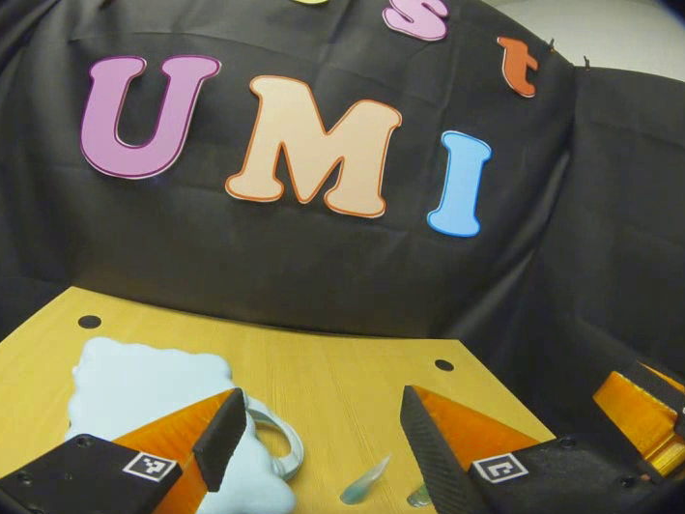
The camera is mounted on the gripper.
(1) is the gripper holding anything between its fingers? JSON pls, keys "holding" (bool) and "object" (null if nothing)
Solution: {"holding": false, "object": null}
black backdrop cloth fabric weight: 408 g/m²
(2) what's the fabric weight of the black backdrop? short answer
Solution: 408 g/m²
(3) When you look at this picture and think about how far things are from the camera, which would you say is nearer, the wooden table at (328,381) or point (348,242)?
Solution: wooden table at (328,381)
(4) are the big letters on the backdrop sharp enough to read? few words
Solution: yes, clear and readable
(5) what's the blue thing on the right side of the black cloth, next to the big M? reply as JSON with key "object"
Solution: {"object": "letter I"}
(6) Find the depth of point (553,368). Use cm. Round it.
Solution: 61
